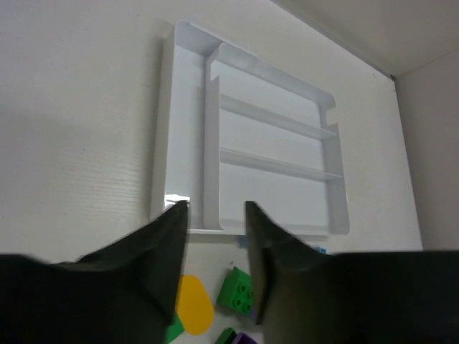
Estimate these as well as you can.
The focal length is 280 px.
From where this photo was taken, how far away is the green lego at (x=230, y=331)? The range from the camera to the green lego at (x=230, y=331) is 33.1 centimetres.
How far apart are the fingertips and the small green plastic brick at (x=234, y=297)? The small green plastic brick at (x=234, y=297) lies roughly 21.7 centimetres from the fingertips.
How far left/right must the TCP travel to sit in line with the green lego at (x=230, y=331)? Measured sideways from the fingers, the position of the green lego at (x=230, y=331) is 0.5 centimetres right.
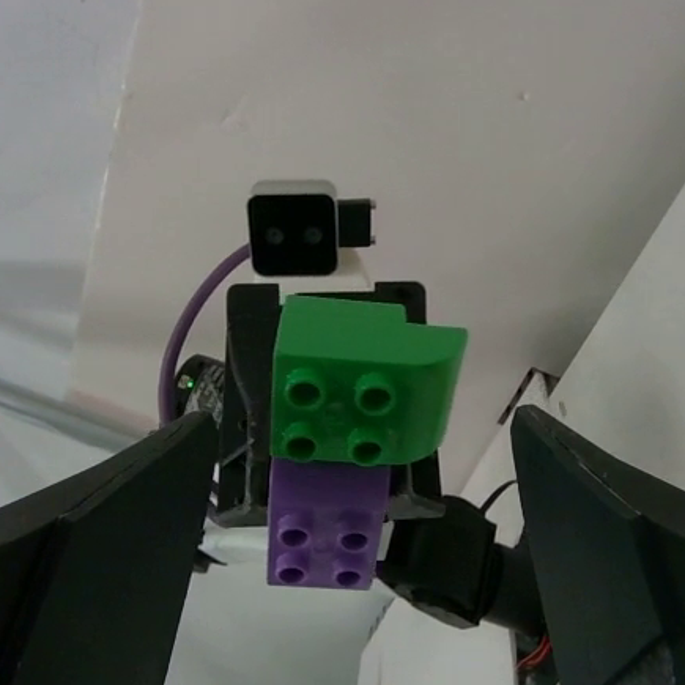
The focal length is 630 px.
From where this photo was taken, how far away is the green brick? The range from the camera to the green brick is 13.7 centimetres.
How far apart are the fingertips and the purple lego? The purple lego lies roughly 2.7 centimetres from the fingertips.
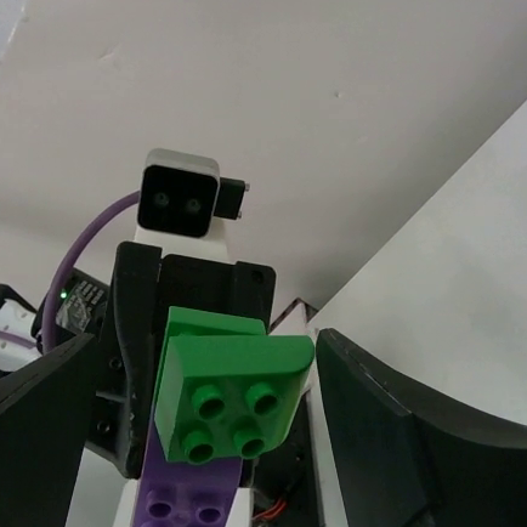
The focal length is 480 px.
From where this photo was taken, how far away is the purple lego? The range from the camera to the purple lego is 14.9 centimetres.
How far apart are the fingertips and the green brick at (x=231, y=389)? The green brick at (x=231, y=389) lies roughly 3.0 centimetres from the fingertips.
